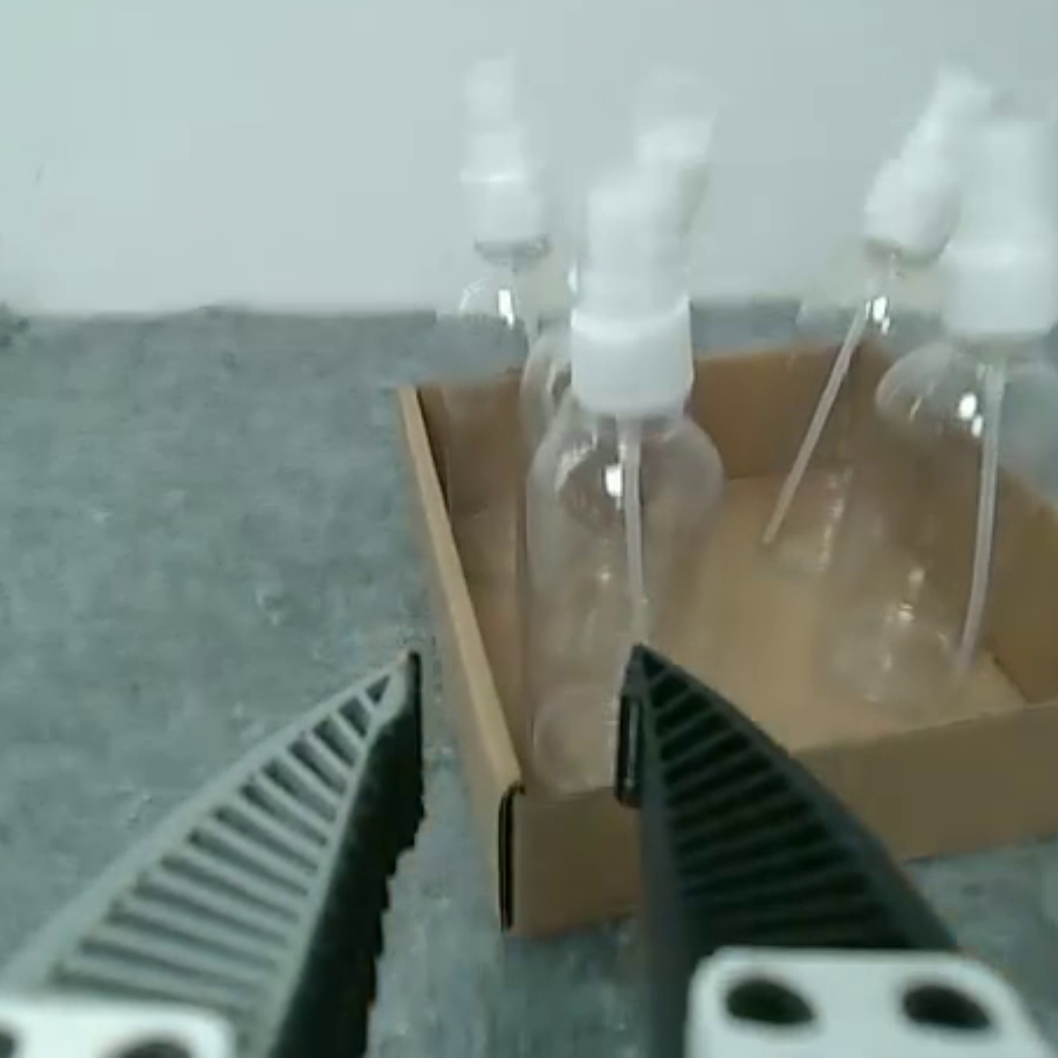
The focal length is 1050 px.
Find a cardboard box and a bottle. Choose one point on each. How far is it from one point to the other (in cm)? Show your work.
Cardboard box: at (1054, 743), depth ≈ 22.2 cm
Bottle: at (904, 584), depth ≈ 27.8 cm
Offset in the image plane ≈ 3.1 cm
Depth offset = 27.8 - 22.2 = 5.6 cm
Distance = √(offset in the image plane² + depth offset²) = √(3.1² + 5.6²) = 6.4 cm
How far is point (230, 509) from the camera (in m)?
0.332
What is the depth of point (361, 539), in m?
0.320
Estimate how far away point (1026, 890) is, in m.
0.225
